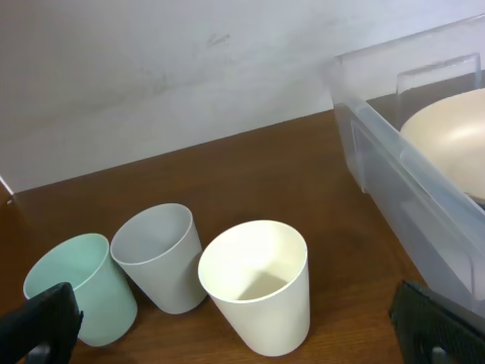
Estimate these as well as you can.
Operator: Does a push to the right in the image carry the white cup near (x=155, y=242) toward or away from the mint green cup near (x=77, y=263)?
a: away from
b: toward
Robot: a
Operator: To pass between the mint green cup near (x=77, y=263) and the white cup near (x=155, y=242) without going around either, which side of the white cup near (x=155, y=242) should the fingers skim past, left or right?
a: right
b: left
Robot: b
